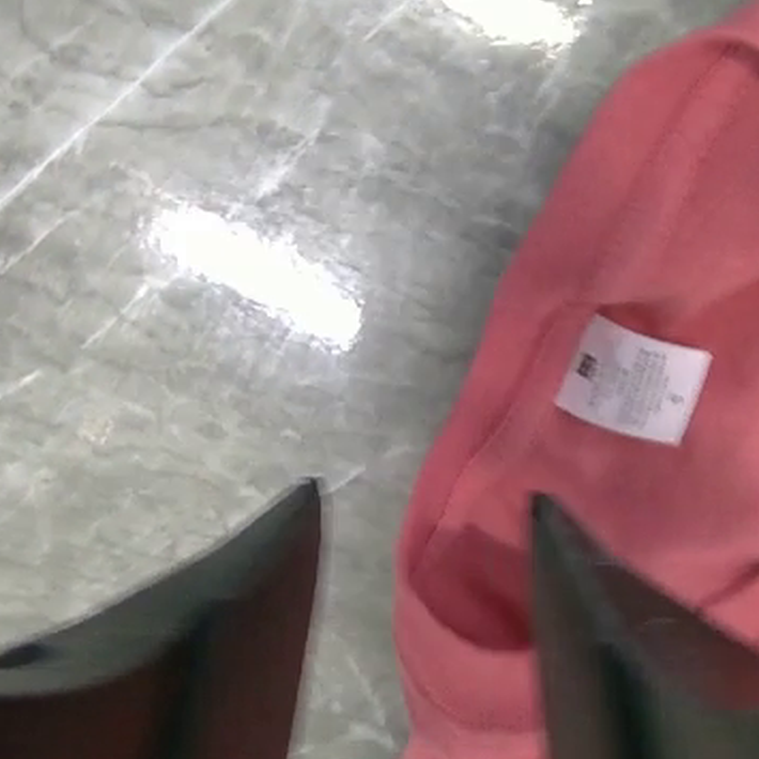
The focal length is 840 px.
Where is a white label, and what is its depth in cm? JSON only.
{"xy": [633, 385], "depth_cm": 20.6}
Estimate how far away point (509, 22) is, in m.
0.186
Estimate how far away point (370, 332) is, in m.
0.211
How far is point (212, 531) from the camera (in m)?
0.233
